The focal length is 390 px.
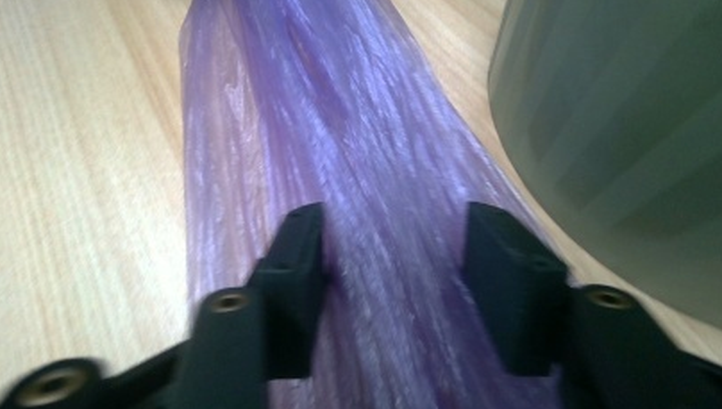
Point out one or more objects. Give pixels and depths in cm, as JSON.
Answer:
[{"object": "purple bag", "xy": [342, 168], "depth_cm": 10.1}]

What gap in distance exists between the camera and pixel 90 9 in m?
0.158

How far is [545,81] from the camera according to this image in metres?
0.101

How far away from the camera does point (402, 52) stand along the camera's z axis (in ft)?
0.427

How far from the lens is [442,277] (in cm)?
8.9

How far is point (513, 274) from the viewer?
0.070 m

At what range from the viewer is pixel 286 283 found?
6.6 centimetres

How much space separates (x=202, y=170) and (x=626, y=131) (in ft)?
0.338

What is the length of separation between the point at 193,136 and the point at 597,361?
0.369ft

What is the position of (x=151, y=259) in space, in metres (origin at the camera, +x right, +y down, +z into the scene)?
(-0.060, 0.016, 0.111)

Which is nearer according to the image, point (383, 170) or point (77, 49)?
point (383, 170)

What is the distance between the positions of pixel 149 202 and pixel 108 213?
12mm

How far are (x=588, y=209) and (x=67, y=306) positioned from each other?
14.4 cm

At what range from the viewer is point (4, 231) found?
0.114 m

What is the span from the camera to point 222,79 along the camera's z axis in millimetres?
123

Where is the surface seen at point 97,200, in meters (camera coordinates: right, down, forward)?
(-0.081, -0.001, 0.118)

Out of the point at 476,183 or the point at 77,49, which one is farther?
the point at 77,49

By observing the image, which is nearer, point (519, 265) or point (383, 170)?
point (519, 265)
